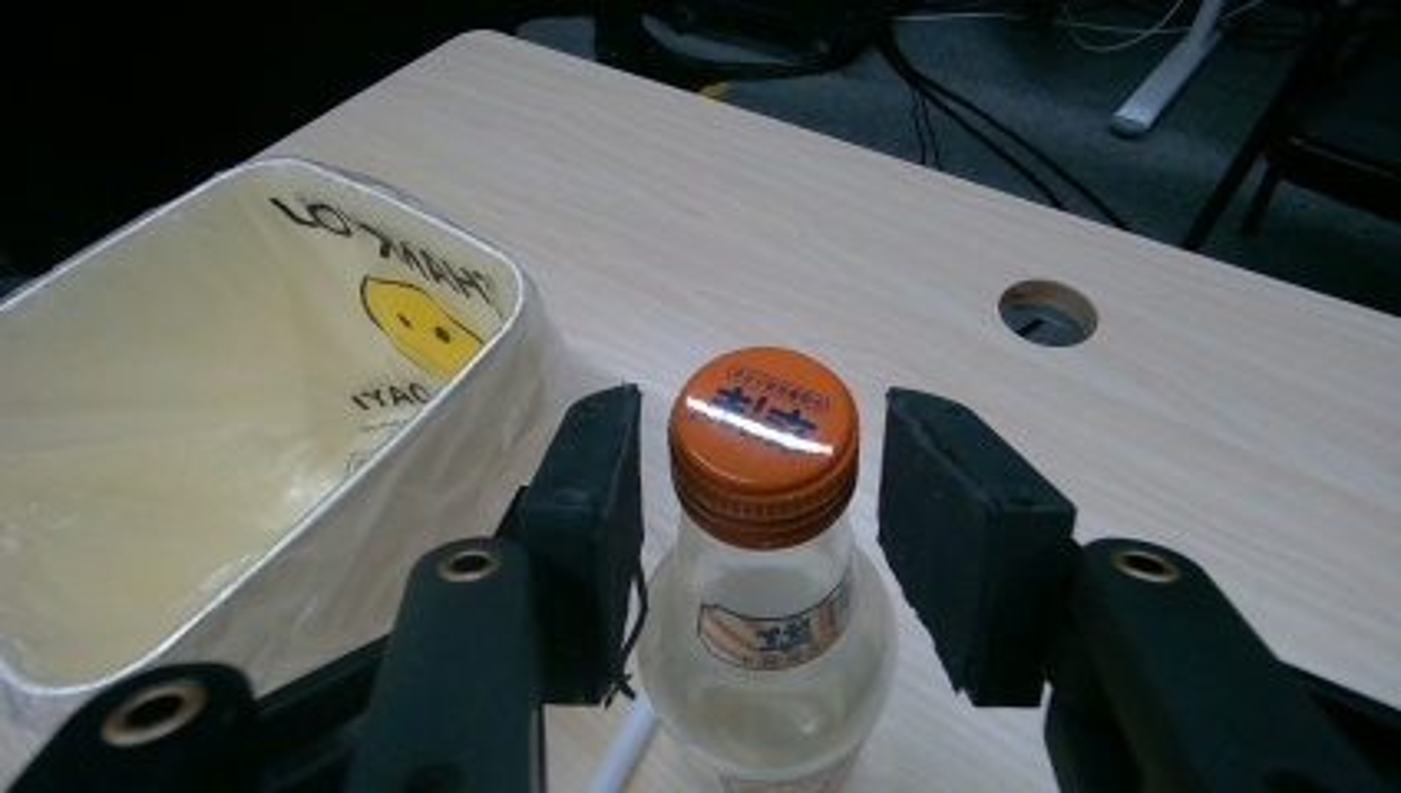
quick one: in the image, would the orange cap at (764, 437) go down or up to get to the bottle? down
Is the gripper opening of 4 centimetres too narrow to fit around the orange cap at (764, 437)? Return a boolean. False
